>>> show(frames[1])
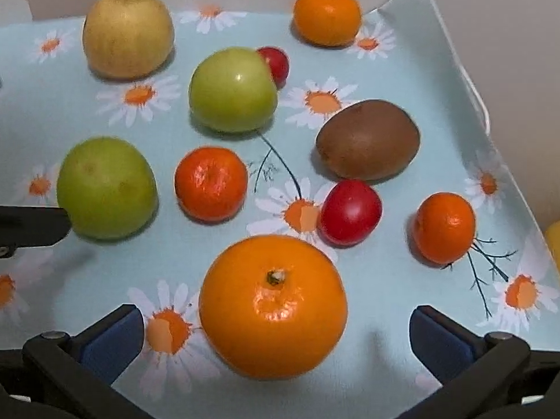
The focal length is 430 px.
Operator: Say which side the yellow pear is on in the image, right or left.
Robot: left
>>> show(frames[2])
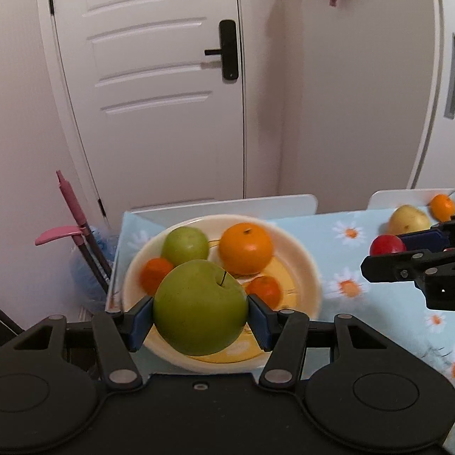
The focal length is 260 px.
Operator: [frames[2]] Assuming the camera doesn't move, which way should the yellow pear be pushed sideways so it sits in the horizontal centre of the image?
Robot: left
